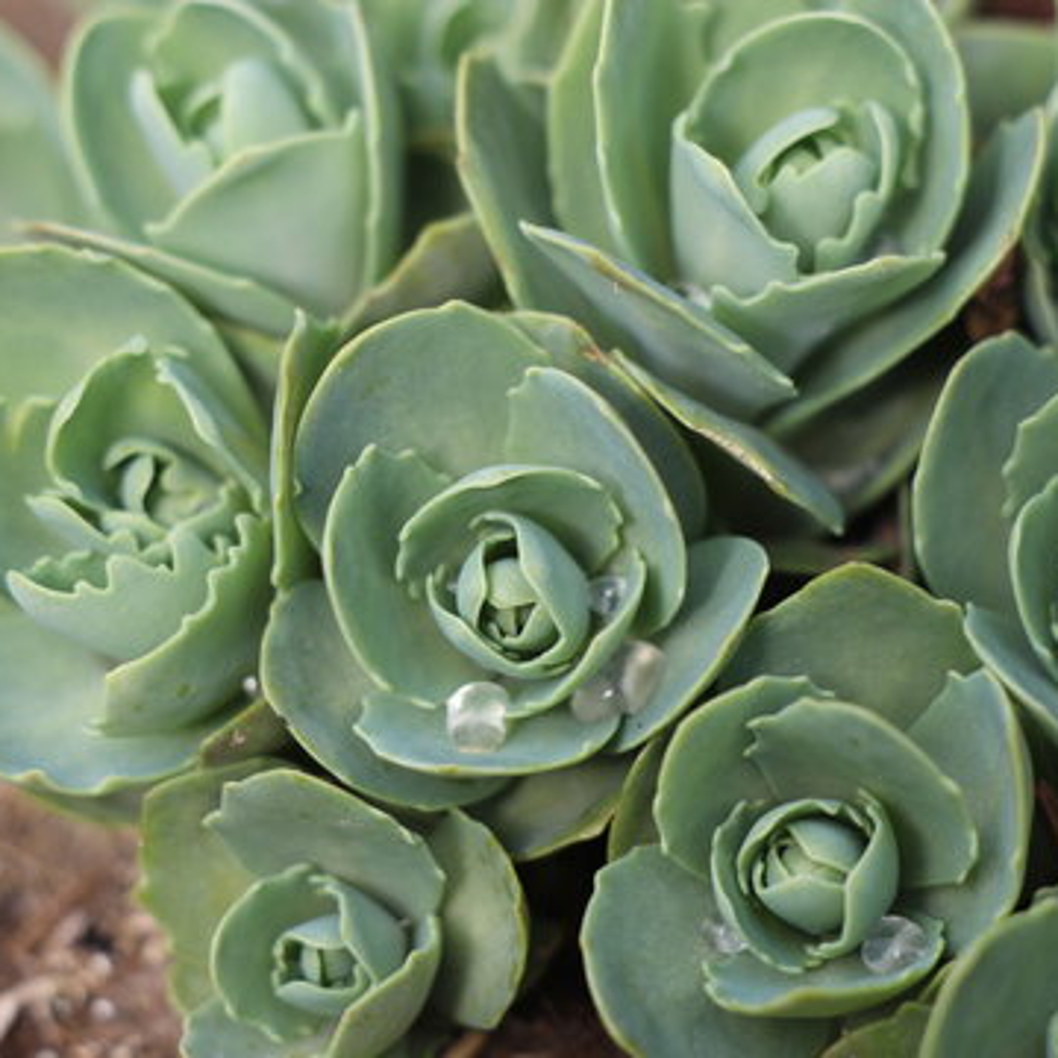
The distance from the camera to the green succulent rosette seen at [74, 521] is 244 mm.
